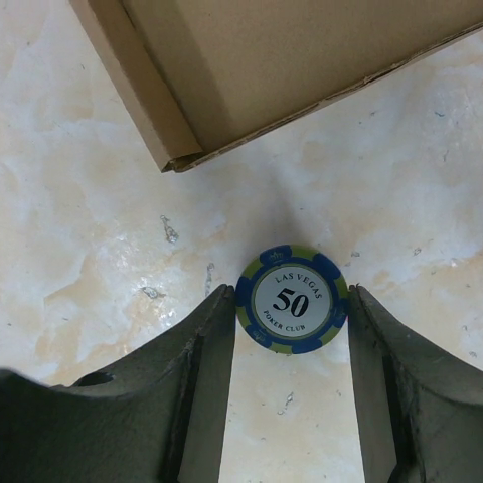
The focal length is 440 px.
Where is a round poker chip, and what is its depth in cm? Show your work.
Pixel: (292, 286)
Endpoints: (291, 245), (291, 353)
Apparent span = 353 − 245 = 108 px
Actual span ≈ 3.9 cm
Distance = focal length × actual span ÷ apparent span = 440 × 3.9 ÷ 108 = 15.9 cm
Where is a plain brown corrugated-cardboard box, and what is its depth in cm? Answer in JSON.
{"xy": [223, 65], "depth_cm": 14.3}
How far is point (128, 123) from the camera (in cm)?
15.0
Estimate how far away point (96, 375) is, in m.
0.076
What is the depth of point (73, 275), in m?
0.164
